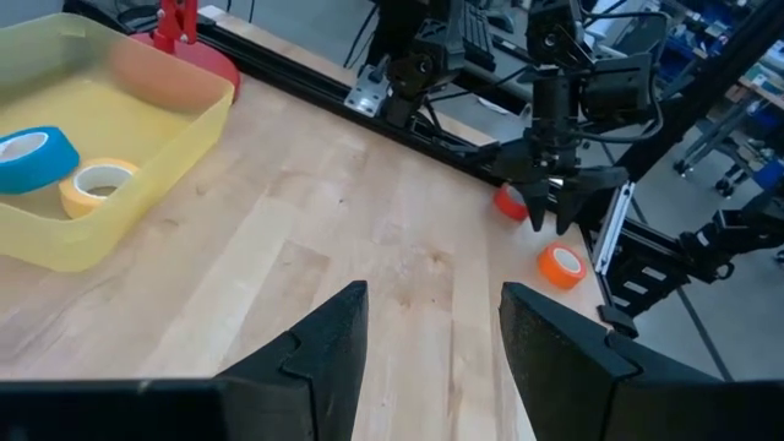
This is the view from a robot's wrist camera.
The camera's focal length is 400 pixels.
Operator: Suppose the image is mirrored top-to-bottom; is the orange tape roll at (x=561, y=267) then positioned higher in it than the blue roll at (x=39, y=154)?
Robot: yes
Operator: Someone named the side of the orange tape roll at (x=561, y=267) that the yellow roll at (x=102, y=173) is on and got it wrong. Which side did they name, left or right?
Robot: right
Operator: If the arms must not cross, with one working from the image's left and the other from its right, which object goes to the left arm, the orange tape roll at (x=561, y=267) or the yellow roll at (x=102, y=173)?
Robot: the yellow roll
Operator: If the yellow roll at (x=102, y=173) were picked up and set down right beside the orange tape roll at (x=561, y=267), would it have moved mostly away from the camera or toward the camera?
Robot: away from the camera
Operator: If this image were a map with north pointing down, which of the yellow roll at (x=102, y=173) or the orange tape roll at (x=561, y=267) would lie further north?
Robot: the orange tape roll
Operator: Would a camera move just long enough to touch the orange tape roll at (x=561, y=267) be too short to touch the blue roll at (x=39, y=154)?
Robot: no
